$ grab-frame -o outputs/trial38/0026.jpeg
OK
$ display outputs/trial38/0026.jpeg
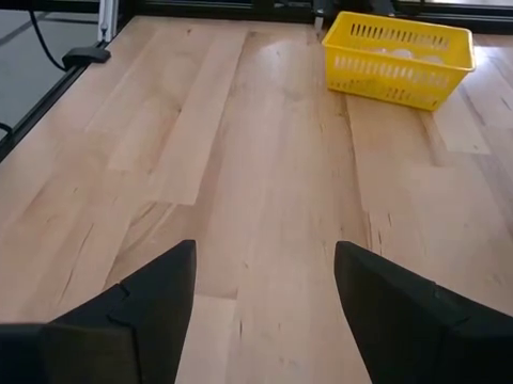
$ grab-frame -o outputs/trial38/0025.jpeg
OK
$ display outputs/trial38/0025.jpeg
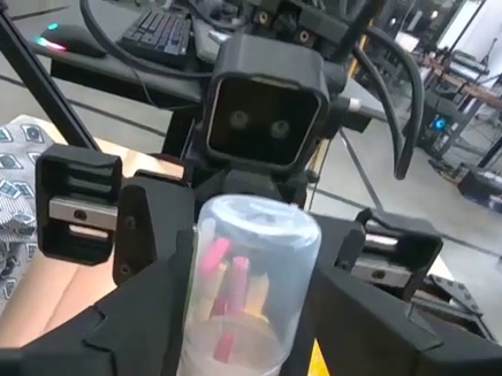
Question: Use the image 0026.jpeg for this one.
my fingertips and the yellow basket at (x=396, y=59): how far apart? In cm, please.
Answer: 33.2 cm

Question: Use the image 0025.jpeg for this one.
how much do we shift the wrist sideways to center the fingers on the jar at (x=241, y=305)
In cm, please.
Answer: 0.3 cm to the left

